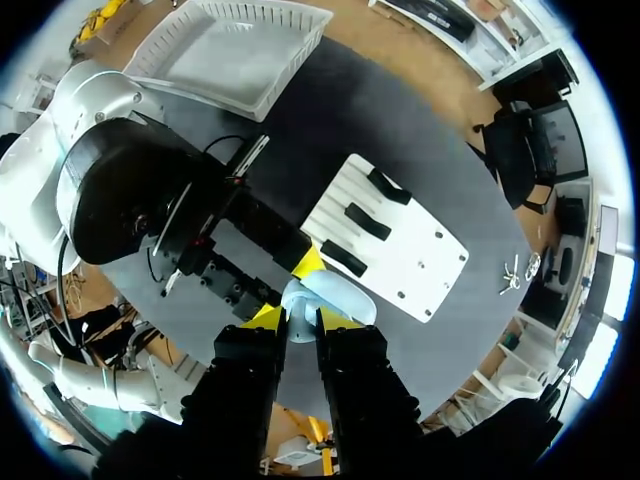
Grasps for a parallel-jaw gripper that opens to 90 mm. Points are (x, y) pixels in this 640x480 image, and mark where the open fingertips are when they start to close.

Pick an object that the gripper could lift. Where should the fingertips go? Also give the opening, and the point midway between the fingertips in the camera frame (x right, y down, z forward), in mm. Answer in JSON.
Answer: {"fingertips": [[377, 199], [391, 177]], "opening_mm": 42, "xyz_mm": [113, -66, 295]}

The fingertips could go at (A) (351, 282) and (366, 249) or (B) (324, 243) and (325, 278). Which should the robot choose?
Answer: A

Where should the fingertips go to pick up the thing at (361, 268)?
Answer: [[341, 279], [364, 246]]

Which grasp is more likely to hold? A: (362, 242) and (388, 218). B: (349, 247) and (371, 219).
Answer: A

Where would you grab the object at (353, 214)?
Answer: [[355, 233], [371, 209]]

